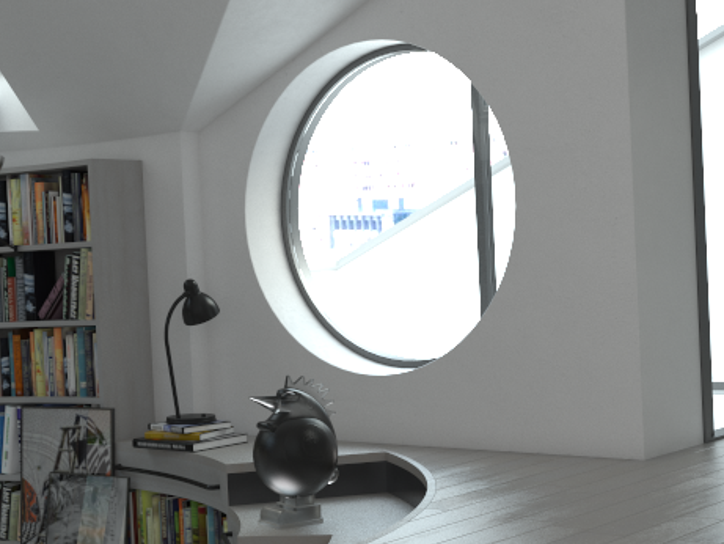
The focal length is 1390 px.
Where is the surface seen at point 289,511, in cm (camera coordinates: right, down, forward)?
(-27, 89, 519)

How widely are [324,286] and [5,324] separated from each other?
65.0ft

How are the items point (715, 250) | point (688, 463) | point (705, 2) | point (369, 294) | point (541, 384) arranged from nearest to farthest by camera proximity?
point (688, 463) → point (541, 384) → point (369, 294) → point (715, 250) → point (705, 2)

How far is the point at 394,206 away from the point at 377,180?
0.83 meters

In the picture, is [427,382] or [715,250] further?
[715,250]

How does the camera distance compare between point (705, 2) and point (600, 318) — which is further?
point (705, 2)

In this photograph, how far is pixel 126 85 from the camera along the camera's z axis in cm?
644

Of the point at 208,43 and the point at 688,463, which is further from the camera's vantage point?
the point at 208,43

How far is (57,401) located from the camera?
6.73 metres

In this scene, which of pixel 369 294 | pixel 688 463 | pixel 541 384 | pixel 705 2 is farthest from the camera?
pixel 705 2

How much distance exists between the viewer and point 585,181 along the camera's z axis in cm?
554

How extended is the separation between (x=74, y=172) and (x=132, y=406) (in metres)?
1.18

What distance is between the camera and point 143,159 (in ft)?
22.4

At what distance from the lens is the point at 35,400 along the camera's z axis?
22.3 feet

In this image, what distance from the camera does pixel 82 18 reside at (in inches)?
238

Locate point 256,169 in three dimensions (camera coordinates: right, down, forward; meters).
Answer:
(-0.50, -0.49, 6.64)

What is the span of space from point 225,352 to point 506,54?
203cm

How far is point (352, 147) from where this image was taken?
36823 millimetres

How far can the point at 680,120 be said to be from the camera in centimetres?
577

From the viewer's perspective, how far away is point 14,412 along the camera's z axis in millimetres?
6863

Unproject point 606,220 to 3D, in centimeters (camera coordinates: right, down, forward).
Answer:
(93, -19, 550)

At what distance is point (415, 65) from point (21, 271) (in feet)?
101

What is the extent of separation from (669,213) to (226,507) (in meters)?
2.12
